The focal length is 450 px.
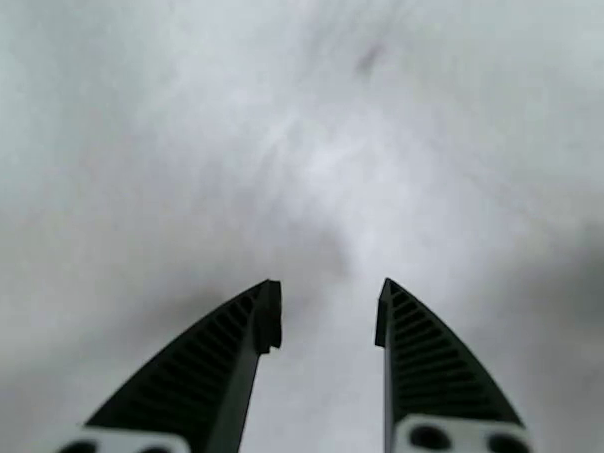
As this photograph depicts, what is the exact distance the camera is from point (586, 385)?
14.4cm

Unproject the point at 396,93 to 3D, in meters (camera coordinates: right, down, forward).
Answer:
(0.031, -0.044, 0.150)

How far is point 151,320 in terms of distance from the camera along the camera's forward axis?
13.7 centimetres

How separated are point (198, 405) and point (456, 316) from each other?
9.0 cm

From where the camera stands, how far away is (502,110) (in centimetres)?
15.2

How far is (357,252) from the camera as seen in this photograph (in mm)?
143

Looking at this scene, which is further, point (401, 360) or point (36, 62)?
point (36, 62)

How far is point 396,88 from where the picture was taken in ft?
0.49

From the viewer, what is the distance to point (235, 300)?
0.395ft

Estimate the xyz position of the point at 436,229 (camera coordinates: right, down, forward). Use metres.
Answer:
(0.043, 0.001, 0.146)

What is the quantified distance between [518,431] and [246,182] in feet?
0.33

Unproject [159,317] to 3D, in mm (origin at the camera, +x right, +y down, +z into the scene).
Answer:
(-43, 28, 138)

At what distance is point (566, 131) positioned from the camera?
0.15 metres

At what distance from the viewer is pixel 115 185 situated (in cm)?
14.1

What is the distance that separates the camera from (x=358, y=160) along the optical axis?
14.7cm

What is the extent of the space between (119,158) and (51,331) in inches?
2.21

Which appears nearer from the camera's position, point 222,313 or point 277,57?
point 222,313

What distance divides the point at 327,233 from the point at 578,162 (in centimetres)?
8.8

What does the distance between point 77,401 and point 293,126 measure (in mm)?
106

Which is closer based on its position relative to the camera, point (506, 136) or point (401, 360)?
point (401, 360)

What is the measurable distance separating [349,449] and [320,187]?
81mm
